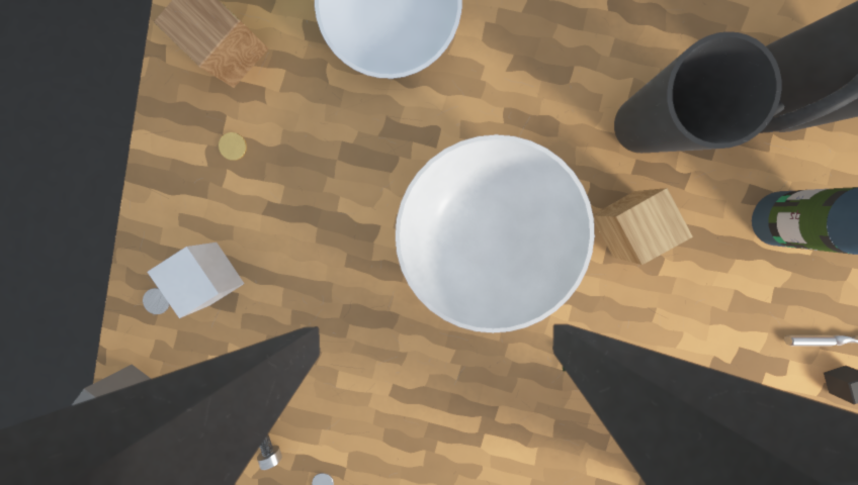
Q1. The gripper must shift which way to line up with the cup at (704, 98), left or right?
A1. Right, as far as I can tell.

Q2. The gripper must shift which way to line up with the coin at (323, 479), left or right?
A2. Left, as far as I can tell.

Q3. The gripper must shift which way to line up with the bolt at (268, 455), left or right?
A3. Left, as far as I can tell.

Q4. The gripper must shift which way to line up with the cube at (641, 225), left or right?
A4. Right, as far as I can tell.

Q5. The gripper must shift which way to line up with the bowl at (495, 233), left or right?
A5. Right, as far as I can tell.

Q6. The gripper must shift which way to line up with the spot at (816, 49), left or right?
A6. Right, as far as I can tell.

